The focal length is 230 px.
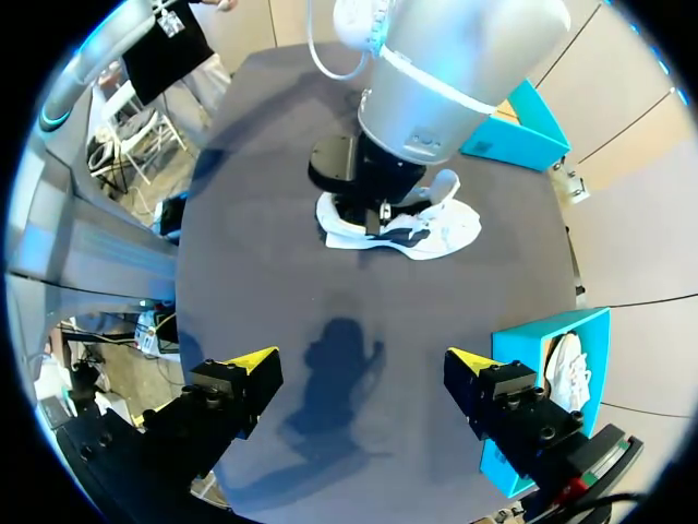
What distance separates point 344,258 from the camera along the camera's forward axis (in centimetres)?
40.0

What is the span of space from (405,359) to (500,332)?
19.9 centimetres

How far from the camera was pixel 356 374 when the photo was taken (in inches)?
14.50

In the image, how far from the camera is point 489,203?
444 mm

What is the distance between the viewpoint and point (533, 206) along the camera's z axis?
1.505 feet

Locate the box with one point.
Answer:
[545, 329]

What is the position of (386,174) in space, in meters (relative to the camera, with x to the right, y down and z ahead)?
(0.021, -0.090, 0.205)

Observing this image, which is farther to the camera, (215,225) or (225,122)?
(225,122)

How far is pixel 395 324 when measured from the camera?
1.272 feet

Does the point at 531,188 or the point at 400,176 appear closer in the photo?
the point at 400,176

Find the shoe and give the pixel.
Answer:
(436, 231)

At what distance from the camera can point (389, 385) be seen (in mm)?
369

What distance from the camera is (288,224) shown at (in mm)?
402

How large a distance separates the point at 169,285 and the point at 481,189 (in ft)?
3.38

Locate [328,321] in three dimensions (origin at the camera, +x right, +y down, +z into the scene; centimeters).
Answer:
(-6.0, 9.0, 38.0)

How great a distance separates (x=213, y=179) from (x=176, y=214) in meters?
0.66

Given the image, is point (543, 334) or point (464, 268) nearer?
point (543, 334)

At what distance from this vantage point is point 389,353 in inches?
14.92

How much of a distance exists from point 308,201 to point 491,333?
0.44 metres
